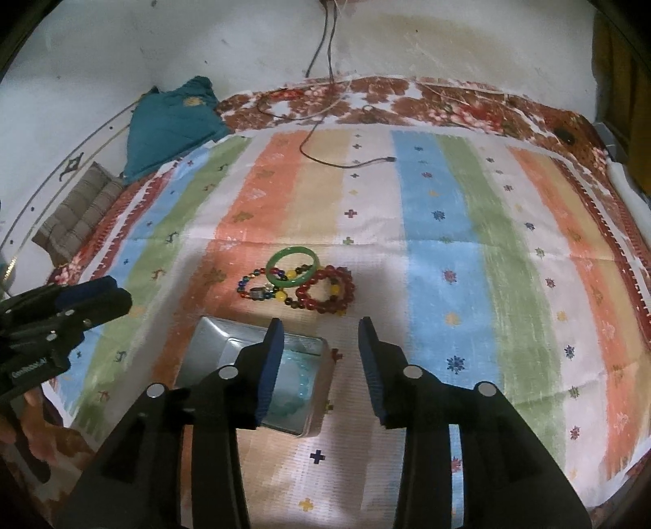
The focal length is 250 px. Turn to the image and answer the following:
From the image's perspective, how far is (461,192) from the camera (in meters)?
0.399

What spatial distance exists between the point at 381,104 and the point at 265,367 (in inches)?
32.45

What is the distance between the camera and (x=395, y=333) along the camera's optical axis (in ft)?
0.889

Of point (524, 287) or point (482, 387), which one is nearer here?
point (482, 387)

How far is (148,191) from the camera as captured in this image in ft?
1.868

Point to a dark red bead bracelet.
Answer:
(325, 294)

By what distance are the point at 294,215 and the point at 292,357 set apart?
0.784ft

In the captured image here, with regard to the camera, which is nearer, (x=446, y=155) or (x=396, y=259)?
(x=396, y=259)

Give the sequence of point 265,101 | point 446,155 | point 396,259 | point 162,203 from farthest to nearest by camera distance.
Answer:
1. point 265,101
2. point 162,203
3. point 446,155
4. point 396,259

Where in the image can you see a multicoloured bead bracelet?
(269, 288)

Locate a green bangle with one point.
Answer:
(292, 265)

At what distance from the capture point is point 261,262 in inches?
14.25

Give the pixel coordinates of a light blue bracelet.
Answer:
(304, 387)

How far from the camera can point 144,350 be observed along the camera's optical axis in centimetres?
28.3

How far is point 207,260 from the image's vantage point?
0.375 metres

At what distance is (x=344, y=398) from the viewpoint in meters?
0.235

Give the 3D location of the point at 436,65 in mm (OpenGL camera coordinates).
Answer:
(414, 748, -633)

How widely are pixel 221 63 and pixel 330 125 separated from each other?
677mm

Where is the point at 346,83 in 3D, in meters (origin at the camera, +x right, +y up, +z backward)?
(0.077, 0.678, -0.742)

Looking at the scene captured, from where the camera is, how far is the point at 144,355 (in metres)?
0.278

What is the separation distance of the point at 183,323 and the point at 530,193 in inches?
27.10
